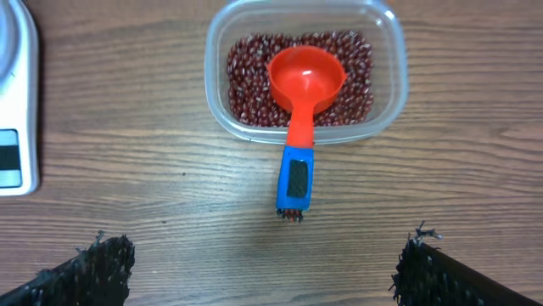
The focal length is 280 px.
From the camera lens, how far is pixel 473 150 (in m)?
0.287

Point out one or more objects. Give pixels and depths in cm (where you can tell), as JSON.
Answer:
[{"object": "clear plastic tub", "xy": [390, 59]}, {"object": "red-and-blue scoop", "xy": [306, 81], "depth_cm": 26.0}]

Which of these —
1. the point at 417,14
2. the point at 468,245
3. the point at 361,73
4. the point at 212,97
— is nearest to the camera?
the point at 212,97

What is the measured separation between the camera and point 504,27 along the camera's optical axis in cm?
30.0

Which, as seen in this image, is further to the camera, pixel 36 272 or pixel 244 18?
pixel 36 272

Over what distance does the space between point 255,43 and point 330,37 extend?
70mm

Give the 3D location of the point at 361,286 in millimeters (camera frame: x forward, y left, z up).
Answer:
(273, -91, -134)

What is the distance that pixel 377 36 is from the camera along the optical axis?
0.236m

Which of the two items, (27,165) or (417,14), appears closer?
(27,165)

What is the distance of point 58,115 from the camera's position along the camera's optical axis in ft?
0.920

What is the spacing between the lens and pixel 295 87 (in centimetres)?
25.7

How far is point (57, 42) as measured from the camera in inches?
11.31

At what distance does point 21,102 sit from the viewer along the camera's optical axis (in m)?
0.259

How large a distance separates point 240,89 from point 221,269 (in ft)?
0.573

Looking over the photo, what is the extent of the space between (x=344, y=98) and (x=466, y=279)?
21.0 centimetres

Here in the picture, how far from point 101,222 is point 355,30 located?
1.001 feet

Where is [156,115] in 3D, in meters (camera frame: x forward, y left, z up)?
(0.283, 0.116, 0.038)

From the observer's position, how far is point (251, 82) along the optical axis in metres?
0.253
